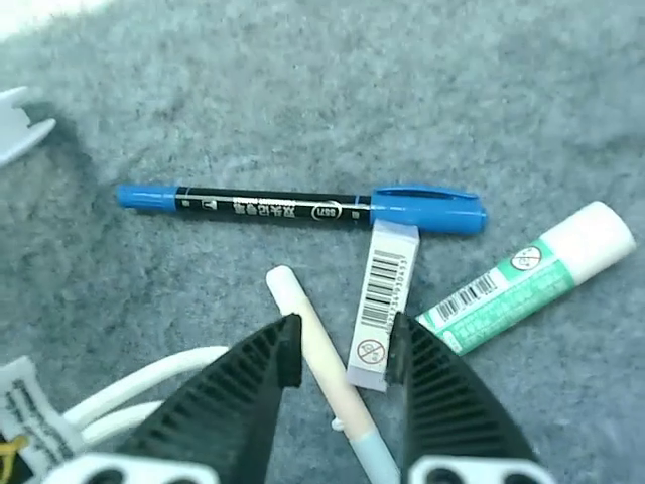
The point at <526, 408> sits 0.172 m from the camera.
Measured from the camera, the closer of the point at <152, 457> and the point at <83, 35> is the point at <152, 457>.
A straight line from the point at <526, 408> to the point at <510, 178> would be 0.086 m long.
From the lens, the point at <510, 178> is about 0.163 m away.
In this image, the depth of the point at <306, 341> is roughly 0.174 m.
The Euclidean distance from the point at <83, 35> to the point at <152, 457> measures 0.176 m.
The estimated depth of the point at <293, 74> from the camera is 0.171 m.
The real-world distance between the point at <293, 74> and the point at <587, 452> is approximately 0.179 m.
